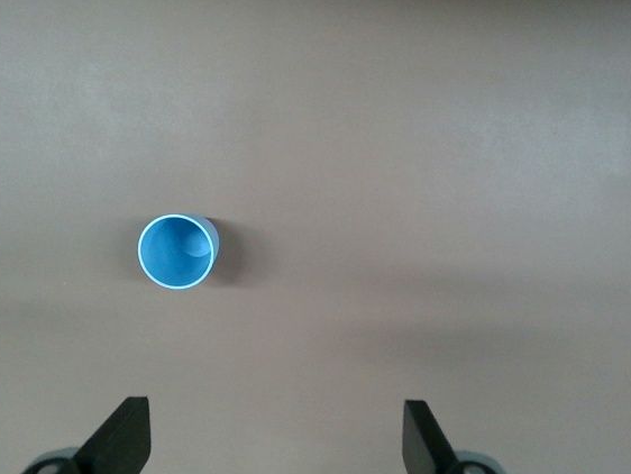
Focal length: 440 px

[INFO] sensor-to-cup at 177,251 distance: 0.543 meters
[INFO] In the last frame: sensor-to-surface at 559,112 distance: 0.556 meters
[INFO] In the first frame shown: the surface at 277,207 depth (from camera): 0.554 meters
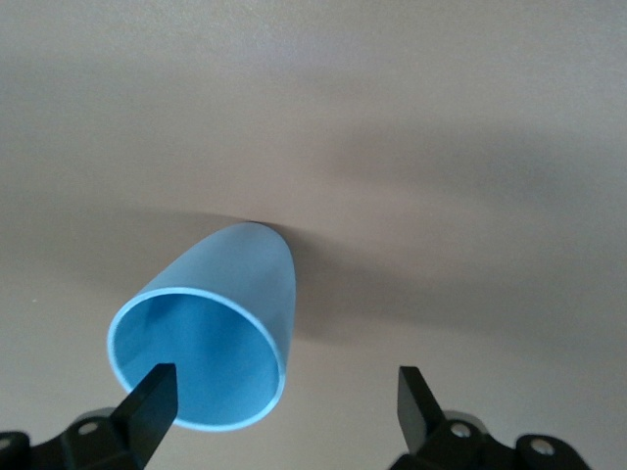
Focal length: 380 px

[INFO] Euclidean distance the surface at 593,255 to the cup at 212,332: 0.243 meters
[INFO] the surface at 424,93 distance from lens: 0.209 meters
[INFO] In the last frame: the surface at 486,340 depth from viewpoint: 0.270 meters
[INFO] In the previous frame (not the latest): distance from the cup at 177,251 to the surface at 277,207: 0.137 meters
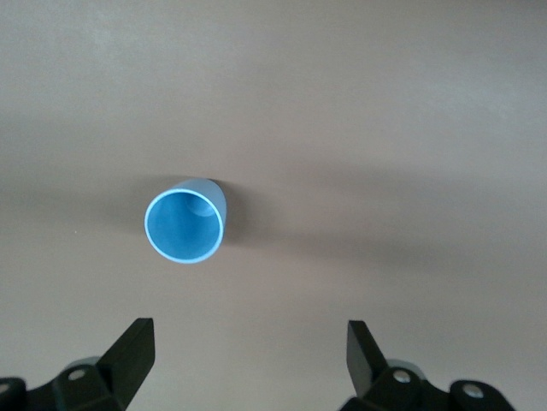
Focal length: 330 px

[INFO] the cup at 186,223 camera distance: 0.409 meters
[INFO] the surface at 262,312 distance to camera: 0.486 meters
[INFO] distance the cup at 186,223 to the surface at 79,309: 0.232 meters
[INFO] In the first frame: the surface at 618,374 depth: 0.610 meters
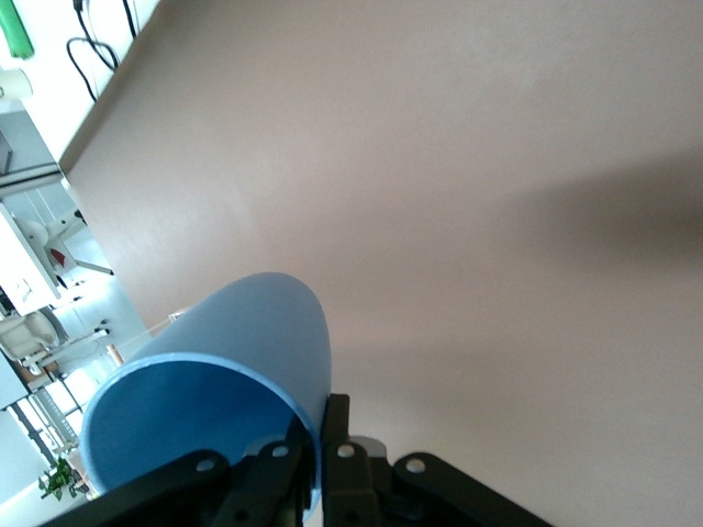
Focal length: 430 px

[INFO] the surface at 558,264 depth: 0.396 meters
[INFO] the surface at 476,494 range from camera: 0.098 meters
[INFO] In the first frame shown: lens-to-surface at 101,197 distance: 0.540 meters
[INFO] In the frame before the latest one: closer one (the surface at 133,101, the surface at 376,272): The surface at 133,101
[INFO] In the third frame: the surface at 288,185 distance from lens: 0.428 meters
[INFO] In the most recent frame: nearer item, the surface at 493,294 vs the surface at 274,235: The surface at 493,294
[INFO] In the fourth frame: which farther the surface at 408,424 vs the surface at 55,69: The surface at 55,69
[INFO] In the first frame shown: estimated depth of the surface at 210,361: 0.578 meters
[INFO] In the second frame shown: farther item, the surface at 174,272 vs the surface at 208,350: The surface at 208,350
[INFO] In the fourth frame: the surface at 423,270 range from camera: 0.504 meters
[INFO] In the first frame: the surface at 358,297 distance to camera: 0.576 meters
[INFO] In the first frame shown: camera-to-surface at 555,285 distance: 0.588 meters
